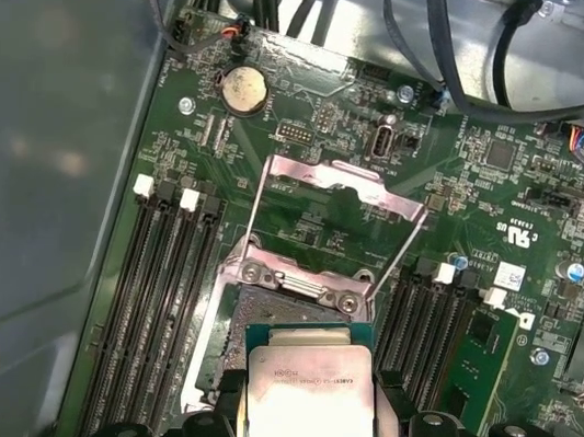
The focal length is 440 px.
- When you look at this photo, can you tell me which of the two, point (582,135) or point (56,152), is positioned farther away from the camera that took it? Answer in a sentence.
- Point (582,135) is the farther one.
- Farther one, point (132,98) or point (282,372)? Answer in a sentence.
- Point (132,98), it's more distant.
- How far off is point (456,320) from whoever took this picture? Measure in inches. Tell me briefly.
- 7.9 inches from the camera.
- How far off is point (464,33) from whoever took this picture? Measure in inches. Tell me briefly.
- Depth: 8.4 inches.
